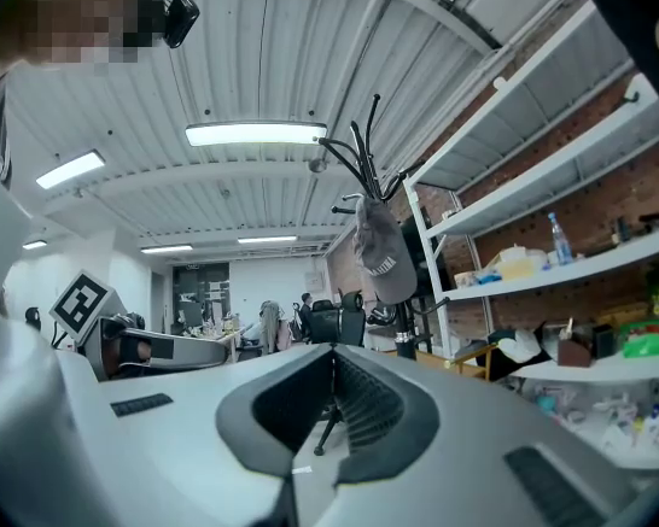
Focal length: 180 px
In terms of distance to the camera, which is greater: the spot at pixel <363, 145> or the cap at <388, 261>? The spot at pixel <363, 145>
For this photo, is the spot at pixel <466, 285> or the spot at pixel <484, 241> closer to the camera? The spot at pixel <466, 285>
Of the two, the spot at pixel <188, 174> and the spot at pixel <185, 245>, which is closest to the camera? The spot at pixel <188, 174>
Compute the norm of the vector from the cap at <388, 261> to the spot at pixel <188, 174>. Approximately 2.48 metres
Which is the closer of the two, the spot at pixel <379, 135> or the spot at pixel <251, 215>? The spot at pixel <379, 135>
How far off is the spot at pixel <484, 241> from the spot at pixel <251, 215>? Approximately 3.50 metres
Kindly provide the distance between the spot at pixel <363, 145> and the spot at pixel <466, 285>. Approximately 1.02 metres
